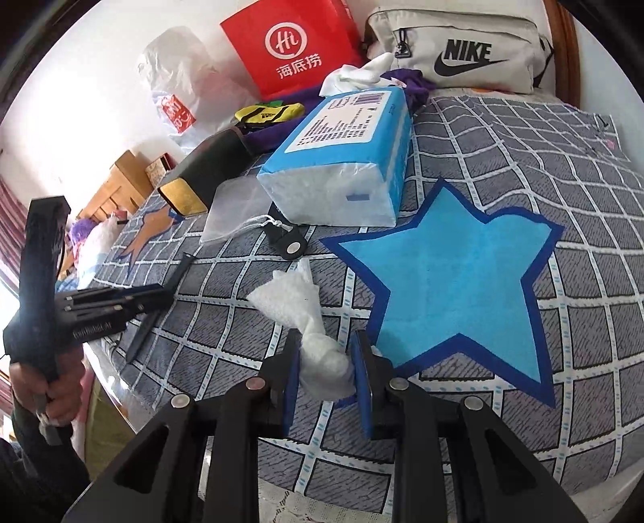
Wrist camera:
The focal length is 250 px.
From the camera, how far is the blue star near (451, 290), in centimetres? Its depth is about 11.9 centimetres.
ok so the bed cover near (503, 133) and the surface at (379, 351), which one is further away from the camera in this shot It's the bed cover near (503, 133).
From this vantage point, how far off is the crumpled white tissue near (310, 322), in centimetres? About 12.0 centimetres from the camera.
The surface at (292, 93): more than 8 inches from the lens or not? yes
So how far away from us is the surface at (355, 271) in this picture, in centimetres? Its depth is about 15.0 centimetres.
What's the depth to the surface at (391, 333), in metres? Somewhere near 0.120 metres.
